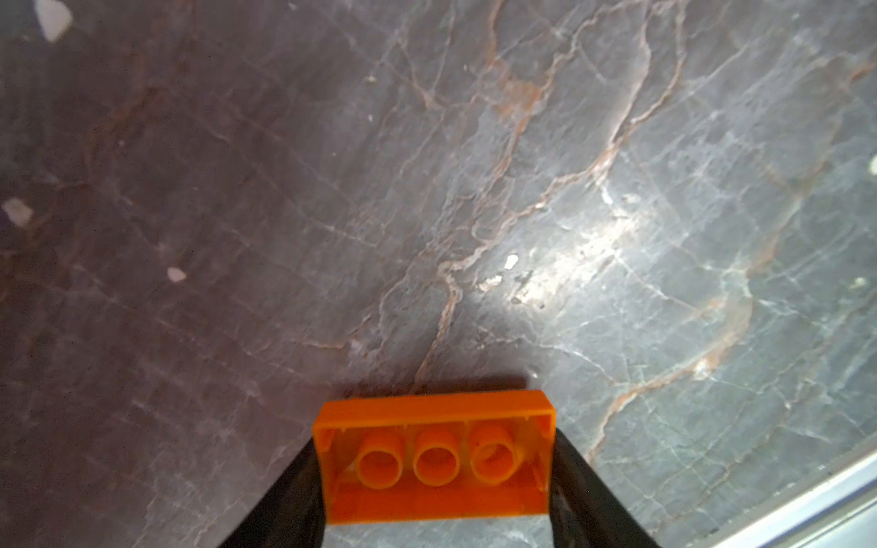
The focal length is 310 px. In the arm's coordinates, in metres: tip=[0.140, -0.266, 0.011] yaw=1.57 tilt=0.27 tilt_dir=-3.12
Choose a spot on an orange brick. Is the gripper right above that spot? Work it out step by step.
Orange brick: pixel (434, 458)
Going straight down, the gripper lands at: (433, 449)
Error right in the picture ≈ 0.001 m
Error up in the picture ≈ 0.002 m
Picture right, in the arm's axes = (cos(yaw), sin(yaw)) = (cos(1.57), sin(1.57)) = (0.001, 1.000)
Picture up, in the arm's axes = (-sin(yaw), cos(yaw)) = (-1.000, 0.001)
Move = error right × picture right + error up × picture up = 0.001 × (0.001, 1.000) + 0.002 × (-1.000, 0.001) = (-0.002, 0.001) m
Goal = tip + move = (0.140, -0.266) + (-0.002, 0.001) = (0.138, -0.265) m
Distance to move = √((-0.002)² + 0.001²) = 0.002 m
Lined up (within 0.02 m)? 0.002 < 0.02, so yes
